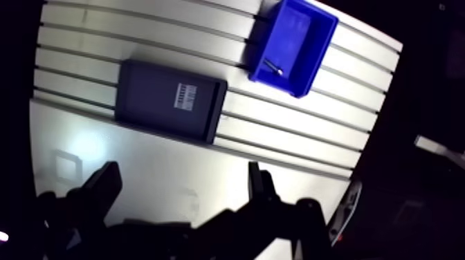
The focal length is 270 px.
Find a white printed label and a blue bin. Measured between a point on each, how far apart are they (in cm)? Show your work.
White printed label: at (186, 91), depth ≈ 50.8 cm
Blue bin: at (293, 49), depth ≈ 48.5 cm
Difference across the image ≈ 22.2 cm
Depth difference = 50.8 − 48.5 = 2.3 cm
Distance = √(difference across the image² + depth difference²) = √(22.2² + 2.3²) = 22.3 cm
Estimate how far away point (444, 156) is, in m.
1.463
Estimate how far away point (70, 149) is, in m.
0.544
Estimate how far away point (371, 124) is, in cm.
54.8
